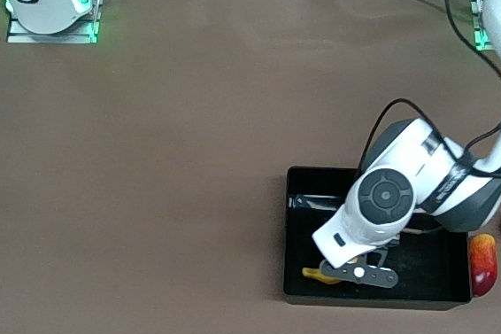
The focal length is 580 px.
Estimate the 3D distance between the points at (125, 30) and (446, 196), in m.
0.863
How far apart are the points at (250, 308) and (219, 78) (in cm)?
50.3
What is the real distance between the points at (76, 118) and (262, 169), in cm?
40.3
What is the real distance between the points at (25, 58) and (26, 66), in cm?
2.1
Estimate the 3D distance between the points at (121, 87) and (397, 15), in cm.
62.0
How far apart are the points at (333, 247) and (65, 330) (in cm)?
53.6
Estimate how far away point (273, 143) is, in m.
1.181
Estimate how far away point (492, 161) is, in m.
0.735
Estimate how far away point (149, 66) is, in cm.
123.7
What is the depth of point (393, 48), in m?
1.254
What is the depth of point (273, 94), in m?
1.215
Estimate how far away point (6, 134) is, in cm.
118.8
